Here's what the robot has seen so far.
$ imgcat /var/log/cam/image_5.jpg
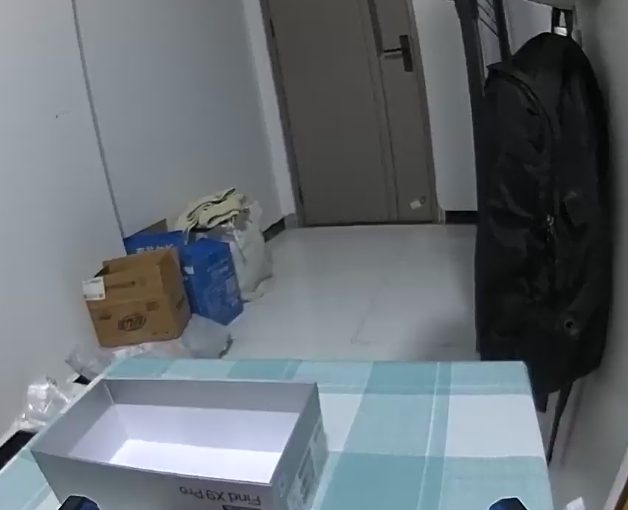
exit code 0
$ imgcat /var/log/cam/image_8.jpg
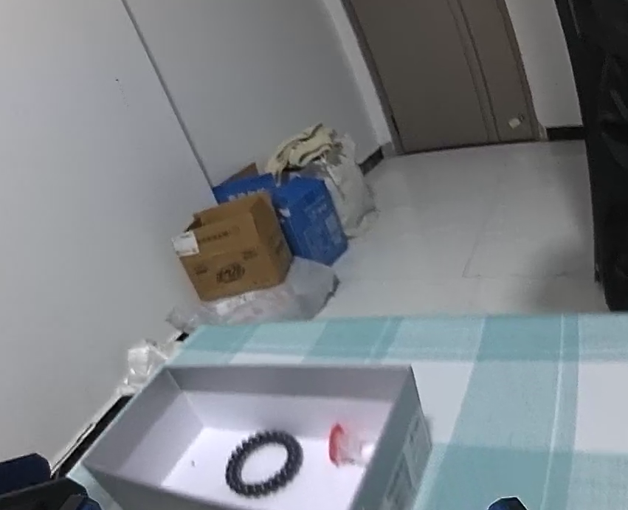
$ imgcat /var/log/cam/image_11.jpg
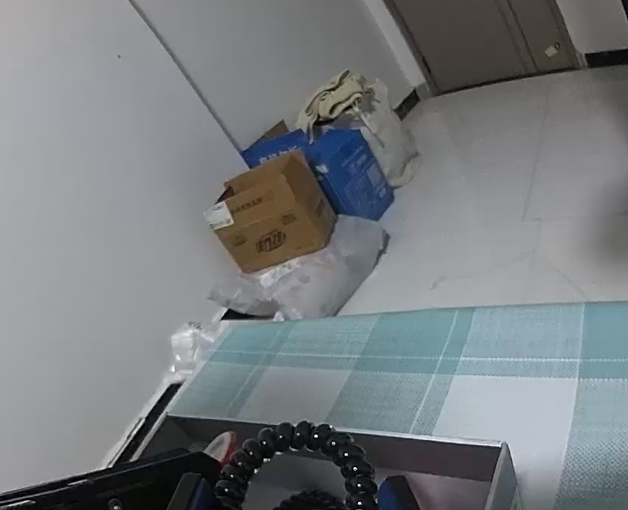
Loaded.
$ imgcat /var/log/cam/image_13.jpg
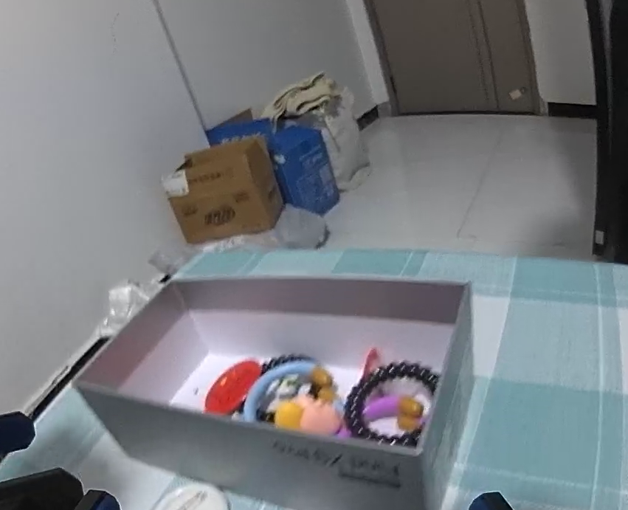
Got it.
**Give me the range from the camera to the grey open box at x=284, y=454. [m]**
0.152 meters

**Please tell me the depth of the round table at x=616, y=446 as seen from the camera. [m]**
0.161 meters

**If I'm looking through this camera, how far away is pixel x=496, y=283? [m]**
0.294 meters

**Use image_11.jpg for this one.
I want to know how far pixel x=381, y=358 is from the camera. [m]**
0.276 meters

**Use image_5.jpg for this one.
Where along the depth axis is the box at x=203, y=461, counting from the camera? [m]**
0.302 meters

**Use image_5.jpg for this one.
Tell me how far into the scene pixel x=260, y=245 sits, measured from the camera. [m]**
1.812 meters

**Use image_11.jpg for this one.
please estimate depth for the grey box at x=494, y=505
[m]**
0.106 meters

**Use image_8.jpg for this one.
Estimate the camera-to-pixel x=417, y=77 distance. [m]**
2.347 meters

